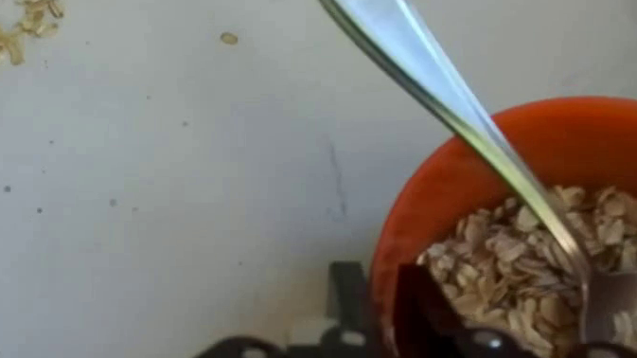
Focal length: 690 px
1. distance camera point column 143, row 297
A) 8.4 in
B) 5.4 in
A)
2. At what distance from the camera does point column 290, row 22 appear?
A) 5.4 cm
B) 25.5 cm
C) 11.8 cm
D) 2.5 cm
B)
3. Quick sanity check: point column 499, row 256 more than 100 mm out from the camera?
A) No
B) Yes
B)
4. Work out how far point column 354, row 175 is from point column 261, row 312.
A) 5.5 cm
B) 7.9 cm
A)
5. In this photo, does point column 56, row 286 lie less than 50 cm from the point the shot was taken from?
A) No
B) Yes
B)
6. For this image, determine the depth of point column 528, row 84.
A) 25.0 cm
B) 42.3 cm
A)
